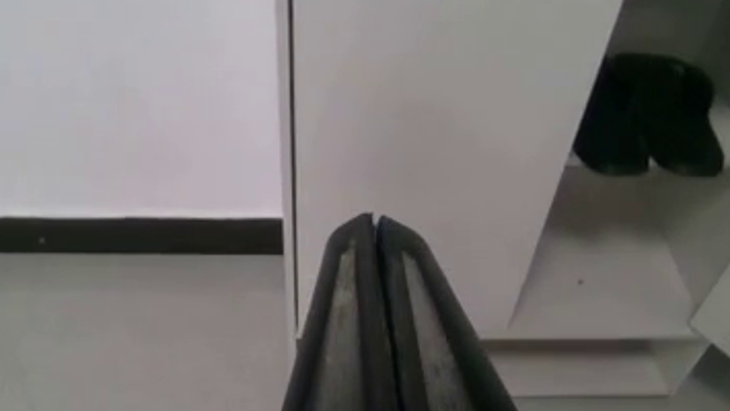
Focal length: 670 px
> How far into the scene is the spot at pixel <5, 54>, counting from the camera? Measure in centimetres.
It's 88.2cm away.
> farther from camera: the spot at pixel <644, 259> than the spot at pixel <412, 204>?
yes
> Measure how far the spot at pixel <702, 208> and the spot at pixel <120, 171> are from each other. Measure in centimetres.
roughly 83.2cm
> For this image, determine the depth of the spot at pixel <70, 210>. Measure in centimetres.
About 106.1cm from the camera.
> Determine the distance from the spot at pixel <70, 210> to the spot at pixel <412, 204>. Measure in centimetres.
Somewhere around 64.3cm.
